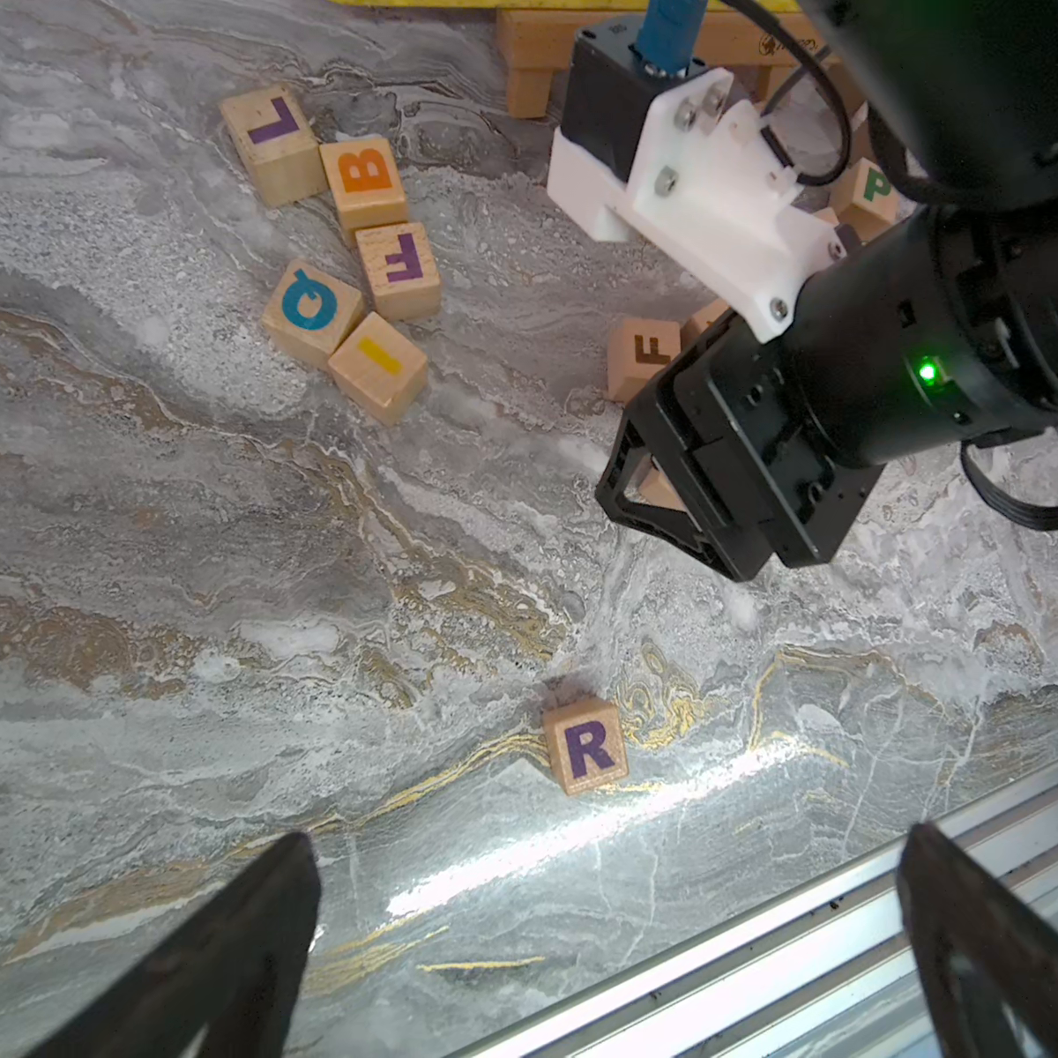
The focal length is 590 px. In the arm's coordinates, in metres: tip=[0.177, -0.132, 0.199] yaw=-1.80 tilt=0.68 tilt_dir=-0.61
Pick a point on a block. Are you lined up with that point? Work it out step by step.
Block: at (274, 137)
Going straight down, the gripper lands at: (492, 701)
Error right in the picture ≈ -0.101 m
Error up in the picture ≈ 0.224 m
Picture right, in the arm's axes = (cos(yaw), sin(yaw)) = (cos(-1.80), sin(-1.80)) = (-0.227, -0.974)
Picture up, in the arm's axes = (-sin(yaw), cos(yaw)) = (0.974, -0.227)
Move = error right × picture right + error up × picture up = -0.101 × (-0.227, -0.974) + 0.224 × (0.974, -0.227) = (0.241, 0.048) m
Goal = tip + move = (0.177, -0.132) + (0.241, 0.048) = (0.418, -0.084) m
Length of the move = √(0.241² + 0.048²) = 0.246 m
Lined up (within 0.02 m)? 0.246 ≥ 0.02, so no
